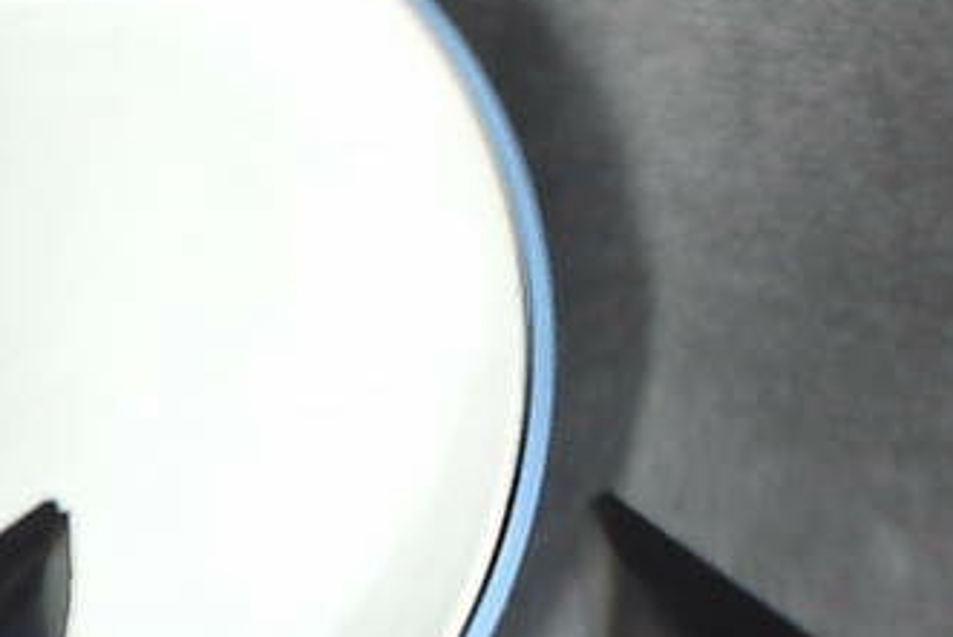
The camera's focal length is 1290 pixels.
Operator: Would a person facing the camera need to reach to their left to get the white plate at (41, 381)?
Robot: No.
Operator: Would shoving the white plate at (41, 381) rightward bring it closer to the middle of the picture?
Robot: Yes.
